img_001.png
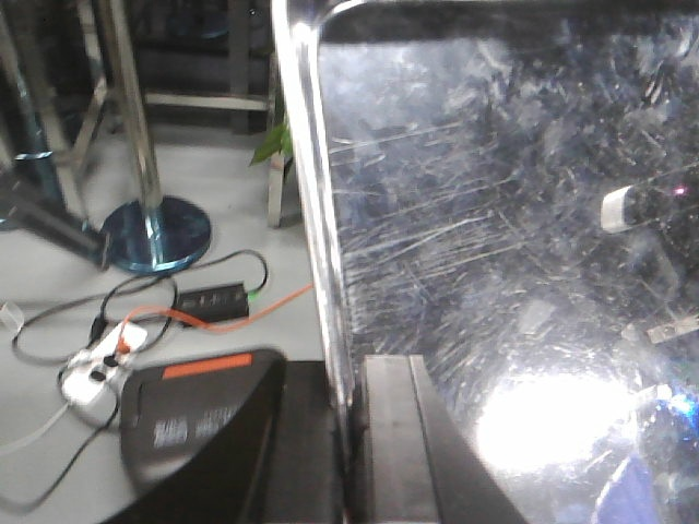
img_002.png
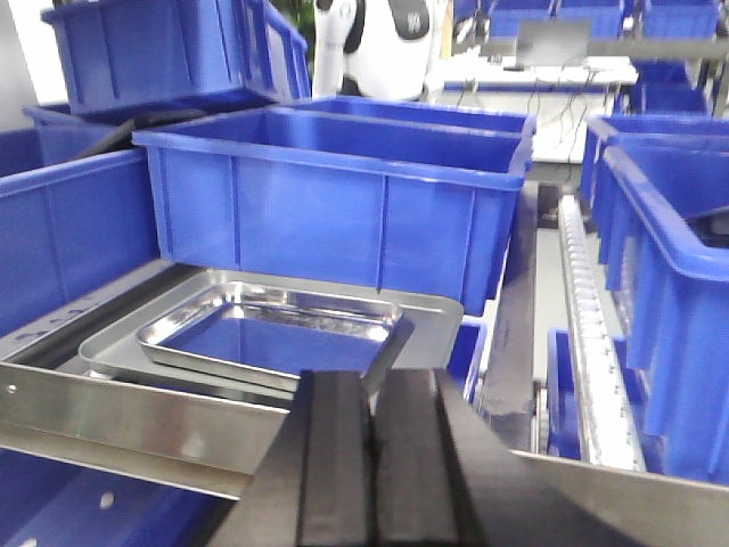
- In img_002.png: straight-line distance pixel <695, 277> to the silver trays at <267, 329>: 42.2 centimetres.
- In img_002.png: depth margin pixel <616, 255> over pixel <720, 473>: 27.2 centimetres.
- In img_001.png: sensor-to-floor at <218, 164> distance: 168.4 centimetres.
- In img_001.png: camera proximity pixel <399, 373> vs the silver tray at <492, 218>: Pixel <399, 373>.
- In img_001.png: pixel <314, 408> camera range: 9.3 centimetres.
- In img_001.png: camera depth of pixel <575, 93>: 18.1 centimetres.
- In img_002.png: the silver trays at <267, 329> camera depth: 62.6 centimetres.
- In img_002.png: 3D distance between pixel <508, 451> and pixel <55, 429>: 53.4 centimetres.
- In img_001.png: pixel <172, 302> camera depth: 132.5 centimetres.
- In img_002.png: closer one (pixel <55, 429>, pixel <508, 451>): Pixel <508, 451>.
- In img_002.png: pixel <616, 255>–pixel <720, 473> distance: 31.4 centimetres.
